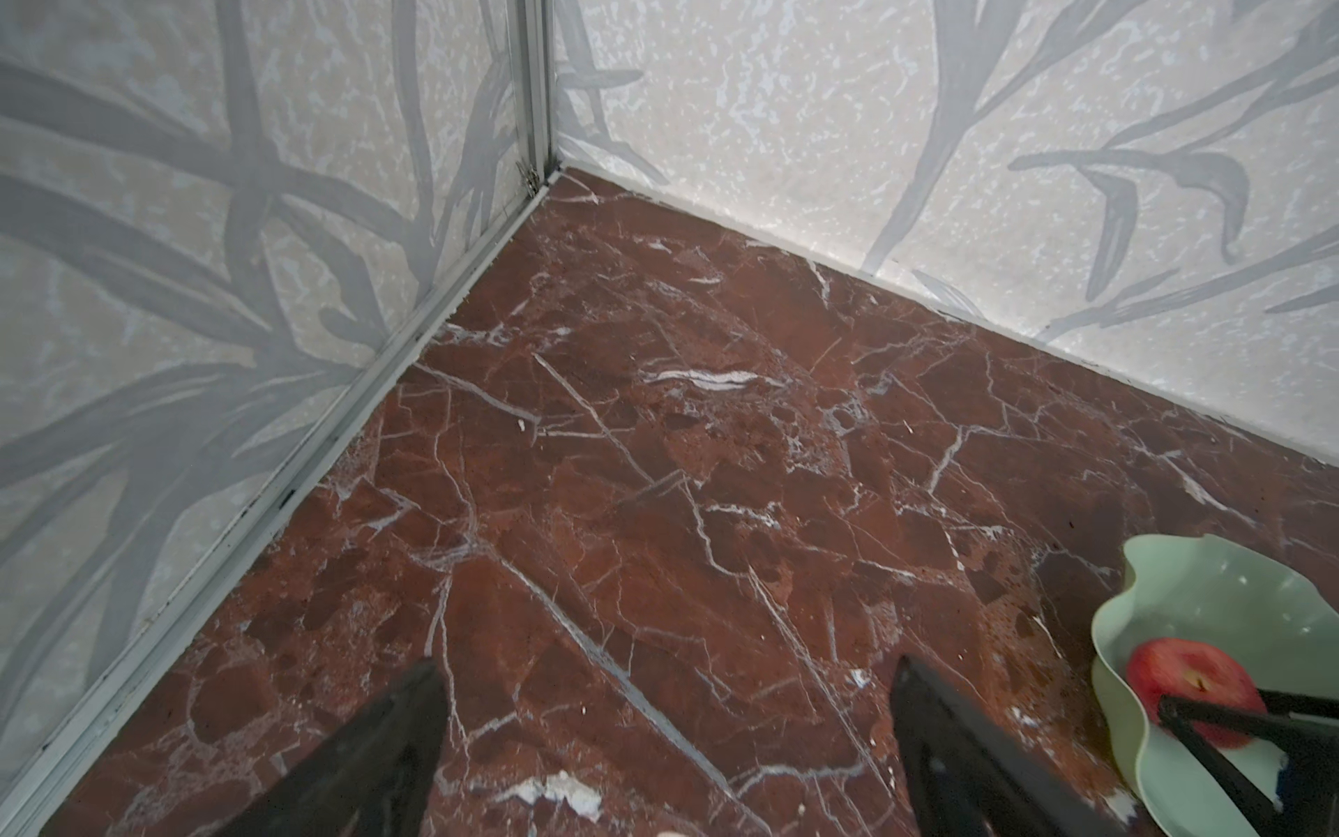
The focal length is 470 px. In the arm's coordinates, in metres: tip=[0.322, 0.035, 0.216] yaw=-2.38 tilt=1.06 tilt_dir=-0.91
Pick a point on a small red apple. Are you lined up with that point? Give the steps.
Small red apple: at (1192, 669)
Going straight down, the gripper lands at: (597, 728)
Error right in the image ≈ 0.357 m
Error up in the image ≈ 0.023 m
Image right, in the arm's axes = (cos(yaw), sin(yaw)) = (cos(-2.38), sin(-2.38)) = (-0.724, -0.690)
Image up, in the arm's axes = (-sin(yaw), cos(yaw)) = (0.690, -0.724)
Move = error right · image right + error up · image up = 0.357 · (-0.724, -0.690) + 0.023 · (0.690, -0.724) = (-0.243, -0.263) m
Target = tip + move = (0.322, 0.035) + (-0.243, -0.263) = (0.079, -0.228) m
Distance to move = √((-0.243)² + (-0.263)²) = 0.358 m
Lined up (within 0.02 m)? 0.358 ≥ 0.02, so no
